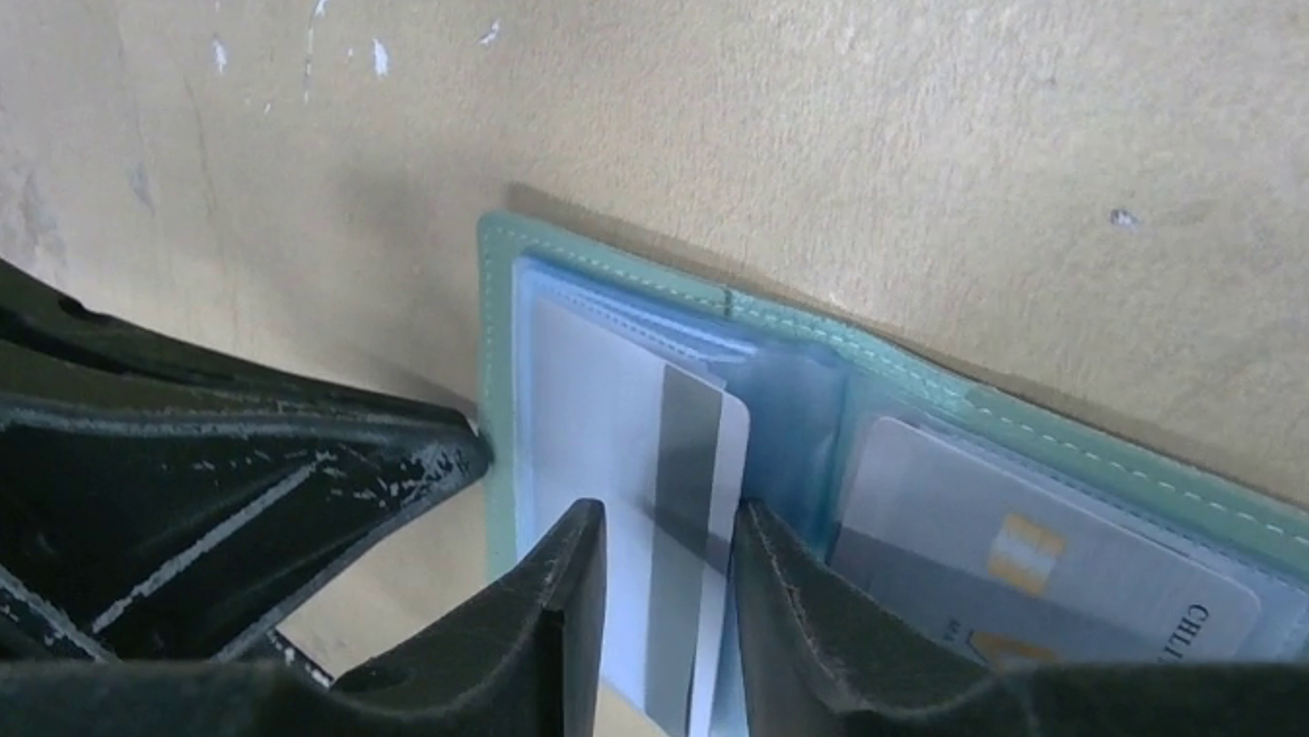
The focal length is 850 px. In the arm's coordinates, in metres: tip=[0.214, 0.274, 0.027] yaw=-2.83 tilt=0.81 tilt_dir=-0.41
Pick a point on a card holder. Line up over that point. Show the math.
Card holder: at (817, 376)
Spot straight below the gripper: (686, 503)
Offset right in the image ≈ 0.022 m
Offset up in the image ≈ 0.028 m
Image right, in the arm's axes = (cos(yaw), sin(yaw)) = (cos(-2.83), sin(-2.83)) = (-0.952, -0.307)
Image up, in the arm's axes = (-sin(yaw), cos(yaw)) = (0.307, -0.952)
Move = offset right × image right + offset up × image up = 0.022 × (-0.952, -0.307) + 0.028 × (0.307, -0.952) = (-0.012, -0.033) m
New position = tip + move = (0.214, 0.274) + (-0.012, -0.033) = (0.202, 0.241) m
Distance to move = √((-0.012)² + (-0.033)²) = 0.035 m
Lined up already (within 0.02 m)? 0.035 ≥ 0.02, so no
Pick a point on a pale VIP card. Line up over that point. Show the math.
Pale VIP card: at (938, 510)
Spot straight below the gripper: (686, 503)
Offset right in the image ≈ 0.043 m
Offset up in the image ≈ 0.009 m
Image right, in the arm's axes = (cos(yaw), sin(yaw)) = (cos(-2.83), sin(-2.83)) = (-0.952, -0.307)
Image up, in the arm's axes = (-sin(yaw), cos(yaw)) = (0.307, -0.952)
Move = offset right × image right + offset up × image up = 0.043 × (-0.952, -0.307) + 0.009 × (0.307, -0.952) = (-0.038, -0.022) m
New position = tip + move = (0.214, 0.274) + (-0.038, -0.022) = (0.176, 0.252) m
Distance to move = √((-0.038)² + (-0.022)²) = 0.044 m
Lined up already (within 0.02 m)? 0.044 ≥ 0.02, so no
